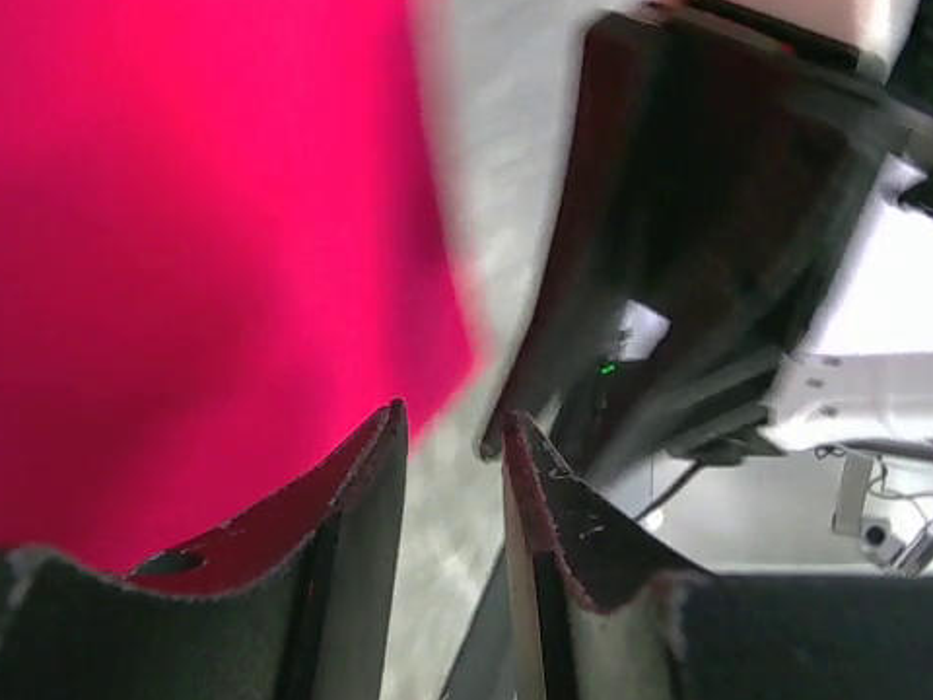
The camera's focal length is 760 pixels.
### Estimate the straight-line distance from the gripper tips to the red cloth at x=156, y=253. Tell me briefly.
Straight-line range from the fingertips to the red cloth: 8.8cm.

